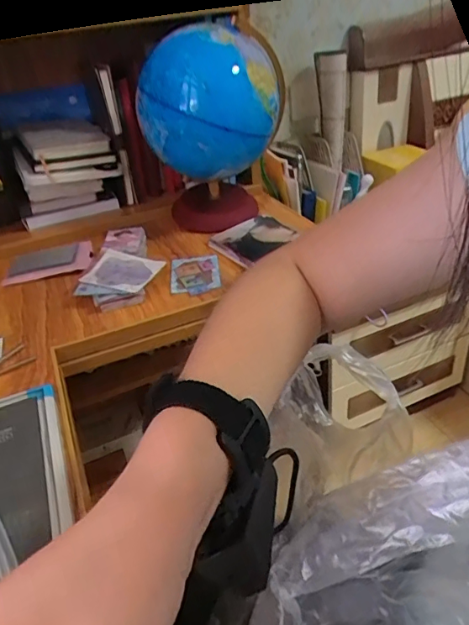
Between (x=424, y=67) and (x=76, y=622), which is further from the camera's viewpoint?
(x=424, y=67)

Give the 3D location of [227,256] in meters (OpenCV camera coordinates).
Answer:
(-0.011, -0.086, 0.743)

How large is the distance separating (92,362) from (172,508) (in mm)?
460

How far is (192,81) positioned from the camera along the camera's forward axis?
713 mm

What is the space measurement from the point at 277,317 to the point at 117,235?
53.4 centimetres

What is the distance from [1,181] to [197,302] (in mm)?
465

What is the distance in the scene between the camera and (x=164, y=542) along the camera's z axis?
0.17 meters

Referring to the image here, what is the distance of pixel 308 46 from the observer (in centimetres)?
116.0

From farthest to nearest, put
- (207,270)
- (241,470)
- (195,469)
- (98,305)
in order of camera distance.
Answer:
(207,270)
(98,305)
(241,470)
(195,469)

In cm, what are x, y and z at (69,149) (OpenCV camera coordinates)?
(-27.7, -27.4, 81.1)

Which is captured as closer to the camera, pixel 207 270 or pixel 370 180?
pixel 207 270

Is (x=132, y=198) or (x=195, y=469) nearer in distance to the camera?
(x=195, y=469)

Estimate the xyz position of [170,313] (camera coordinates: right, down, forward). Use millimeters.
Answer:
(-83, 2, 624)

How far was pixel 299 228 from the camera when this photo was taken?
40.90 inches

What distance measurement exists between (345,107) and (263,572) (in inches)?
47.50

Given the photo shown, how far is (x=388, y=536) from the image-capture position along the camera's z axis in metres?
0.20

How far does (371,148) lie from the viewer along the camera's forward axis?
1307mm

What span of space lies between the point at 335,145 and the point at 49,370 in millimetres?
956

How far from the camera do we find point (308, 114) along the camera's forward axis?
1.21 m

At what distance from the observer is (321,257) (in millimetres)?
333

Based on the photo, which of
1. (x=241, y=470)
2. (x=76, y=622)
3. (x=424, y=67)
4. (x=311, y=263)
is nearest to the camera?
(x=76, y=622)

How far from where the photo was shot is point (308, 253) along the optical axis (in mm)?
342

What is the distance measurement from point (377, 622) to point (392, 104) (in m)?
1.31
